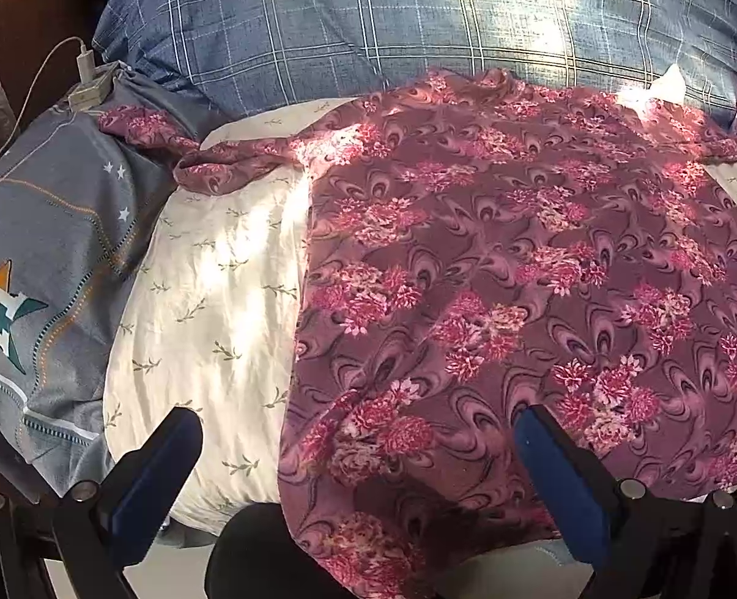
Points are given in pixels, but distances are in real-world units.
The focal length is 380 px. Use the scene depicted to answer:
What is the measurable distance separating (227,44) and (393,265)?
0.429m

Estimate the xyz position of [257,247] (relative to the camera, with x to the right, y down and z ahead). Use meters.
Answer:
(-0.087, -0.041, 0.283)

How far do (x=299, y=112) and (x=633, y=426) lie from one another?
1.597 feet

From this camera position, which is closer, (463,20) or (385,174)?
(385,174)

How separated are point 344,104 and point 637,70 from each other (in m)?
0.466

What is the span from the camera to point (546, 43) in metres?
0.403

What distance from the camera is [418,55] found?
0.429 m

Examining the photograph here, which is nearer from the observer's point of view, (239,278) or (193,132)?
(239,278)

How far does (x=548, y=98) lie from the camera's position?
41.0 cm

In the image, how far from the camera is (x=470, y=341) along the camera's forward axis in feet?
0.672

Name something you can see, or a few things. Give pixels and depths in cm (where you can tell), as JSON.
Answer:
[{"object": "maroon floral shirt", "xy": [530, 279], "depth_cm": 22.7}, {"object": "charger", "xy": [92, 79], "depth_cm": 40.6}, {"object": "white leaf-print bed sheet", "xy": [218, 291], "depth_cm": 26.0}, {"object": "grey star-logo pillow", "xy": [22, 291]}, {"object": "blue plaid duvet", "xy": [437, 10], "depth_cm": 39.7}]

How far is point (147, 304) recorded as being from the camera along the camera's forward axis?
0.267 m

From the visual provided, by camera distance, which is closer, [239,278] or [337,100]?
[239,278]

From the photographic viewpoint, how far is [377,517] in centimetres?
16.2

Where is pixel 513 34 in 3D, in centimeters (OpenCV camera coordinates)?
(20.6, -37.2, 40.4)

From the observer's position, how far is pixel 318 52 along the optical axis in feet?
1.395

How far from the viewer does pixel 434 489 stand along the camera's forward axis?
177mm

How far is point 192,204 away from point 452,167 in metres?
0.267
